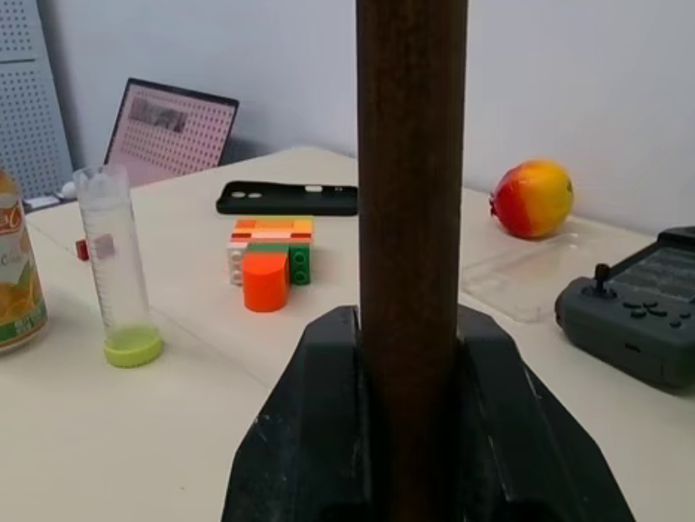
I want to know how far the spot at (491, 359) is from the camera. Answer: 76 mm
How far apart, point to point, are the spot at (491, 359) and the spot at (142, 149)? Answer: 985 mm
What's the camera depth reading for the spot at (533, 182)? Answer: 515 mm
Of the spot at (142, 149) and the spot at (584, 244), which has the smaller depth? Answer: the spot at (584, 244)
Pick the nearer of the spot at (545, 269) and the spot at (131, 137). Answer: the spot at (545, 269)
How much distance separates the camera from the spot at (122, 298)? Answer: 353 mm
